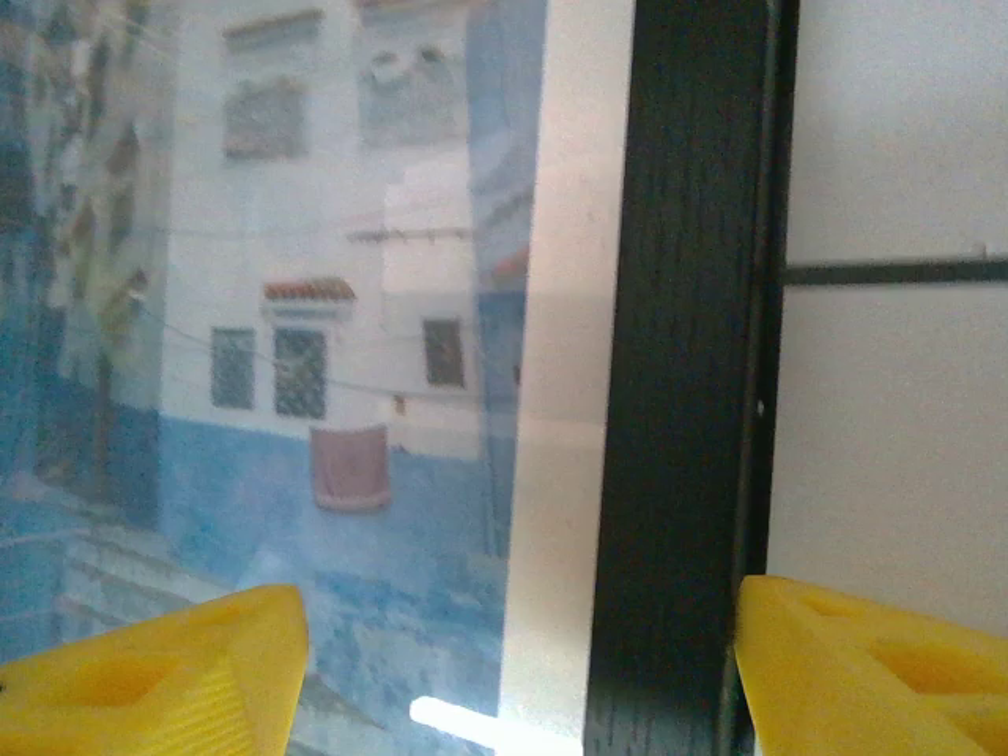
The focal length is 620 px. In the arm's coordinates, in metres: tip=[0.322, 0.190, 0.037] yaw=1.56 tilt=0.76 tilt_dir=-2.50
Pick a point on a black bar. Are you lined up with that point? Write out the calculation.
Black bar: pixel (919, 271)
Where the gripper would land if it went straight down: (573, 588)
Error right in the picture ≈ 0.055 m
Error up in the picture ≈ 0.050 m
Picture right, in the arm's axes = (cos(yaw), sin(yaw)) = (cos(1.56), sin(1.56)) = (0.011, 1.000)
Picture up, in the arm's axes = (-sin(yaw), cos(yaw)) = (-1.000, 0.011)
Move = error right * picture right + error up * picture up = 0.055 * (0.011, 1.000) + 0.050 * (-1.000, 0.011) = (-0.049, 0.056) m
New position = tip + move = (0.322, 0.190) + (-0.049, 0.056) = (0.273, 0.246) m
Distance to move = sqrt((-0.049)^2 + 0.056^2) = 0.074 m
Lined up (within 0.02 m)? 0.074 >= 0.02, so no
